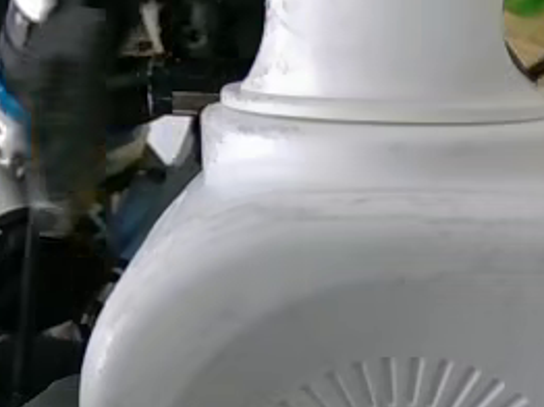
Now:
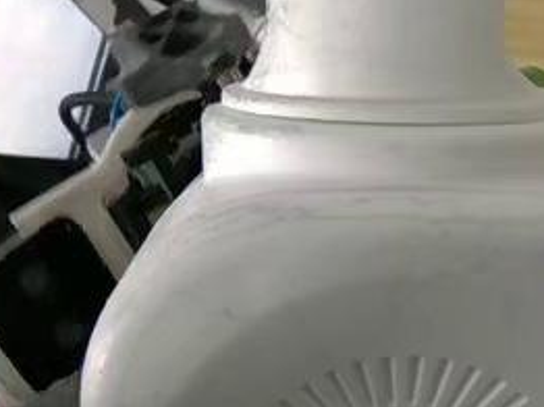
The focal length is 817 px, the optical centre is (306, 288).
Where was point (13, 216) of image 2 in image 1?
moved
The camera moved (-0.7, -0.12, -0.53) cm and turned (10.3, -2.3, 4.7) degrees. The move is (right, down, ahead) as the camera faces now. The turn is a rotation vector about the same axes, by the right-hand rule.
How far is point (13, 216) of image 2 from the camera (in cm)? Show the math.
Same point in image 1: it moved, so can't triangulate
Estimated depth ≈ 21.1 cm
